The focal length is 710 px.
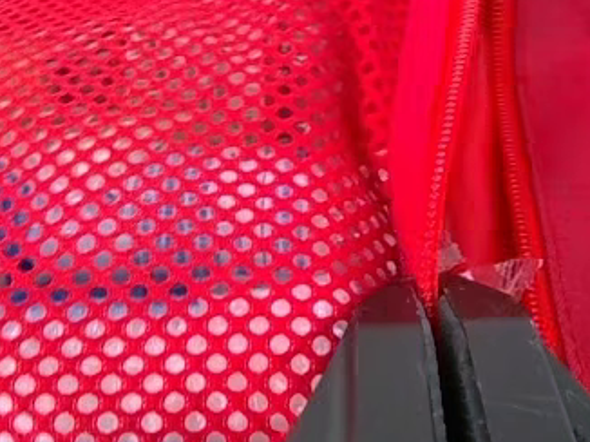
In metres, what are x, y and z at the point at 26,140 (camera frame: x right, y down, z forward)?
(-0.044, -0.013, 0.122)

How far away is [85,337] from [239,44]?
57 millimetres

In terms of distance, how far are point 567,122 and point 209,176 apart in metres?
0.07

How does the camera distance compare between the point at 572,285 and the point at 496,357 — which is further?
the point at 572,285

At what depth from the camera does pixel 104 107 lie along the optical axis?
0.12 meters

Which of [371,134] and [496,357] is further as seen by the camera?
[371,134]

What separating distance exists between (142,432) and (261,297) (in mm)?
24

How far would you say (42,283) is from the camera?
10.6 cm

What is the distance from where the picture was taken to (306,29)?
12.6cm

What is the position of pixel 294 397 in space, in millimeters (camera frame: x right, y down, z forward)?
(0, 23, 94)

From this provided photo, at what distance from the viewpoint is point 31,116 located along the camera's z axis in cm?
12.5

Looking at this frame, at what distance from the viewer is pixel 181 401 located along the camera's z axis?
9.4 centimetres

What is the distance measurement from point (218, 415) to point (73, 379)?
0.02 meters

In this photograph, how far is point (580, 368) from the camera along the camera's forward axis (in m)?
0.11

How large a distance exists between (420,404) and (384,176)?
5.4 centimetres

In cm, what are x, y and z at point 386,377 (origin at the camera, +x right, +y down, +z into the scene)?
(0.9, 1.5, 6.7)

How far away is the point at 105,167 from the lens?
0.12 metres

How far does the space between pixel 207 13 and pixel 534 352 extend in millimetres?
92

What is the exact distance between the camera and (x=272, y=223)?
0.348 ft

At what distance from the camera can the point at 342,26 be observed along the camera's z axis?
12.7 cm
